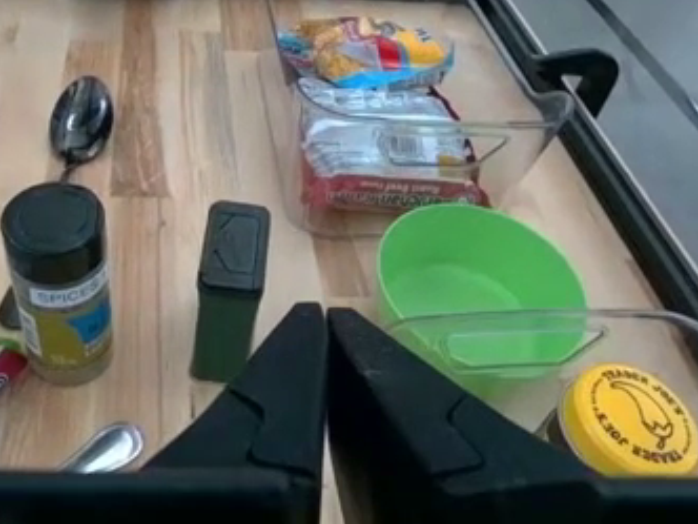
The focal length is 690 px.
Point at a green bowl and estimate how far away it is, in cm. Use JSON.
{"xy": [465, 259], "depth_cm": 43.7}
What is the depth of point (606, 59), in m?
0.590
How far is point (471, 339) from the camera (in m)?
0.376
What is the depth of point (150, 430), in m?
0.345
